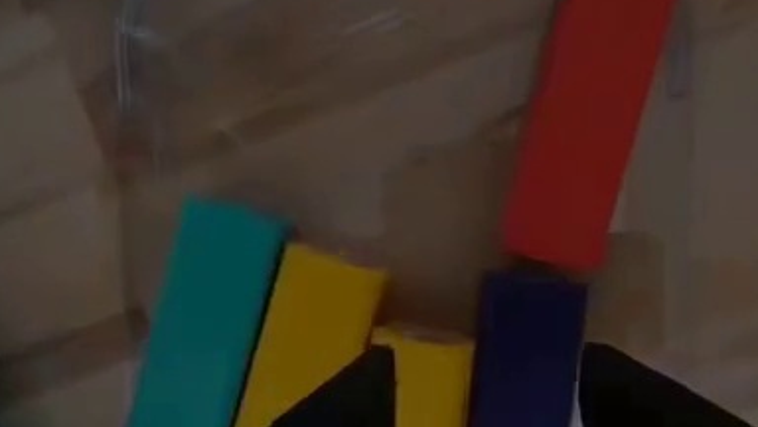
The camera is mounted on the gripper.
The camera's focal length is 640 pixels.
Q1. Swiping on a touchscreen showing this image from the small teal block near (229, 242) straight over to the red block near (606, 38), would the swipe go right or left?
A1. right

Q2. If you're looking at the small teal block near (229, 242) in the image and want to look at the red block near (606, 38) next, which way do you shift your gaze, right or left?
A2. right

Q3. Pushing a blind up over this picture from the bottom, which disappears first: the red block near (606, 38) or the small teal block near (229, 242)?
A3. the small teal block

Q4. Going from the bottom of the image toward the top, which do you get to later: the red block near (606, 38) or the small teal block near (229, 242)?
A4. the red block

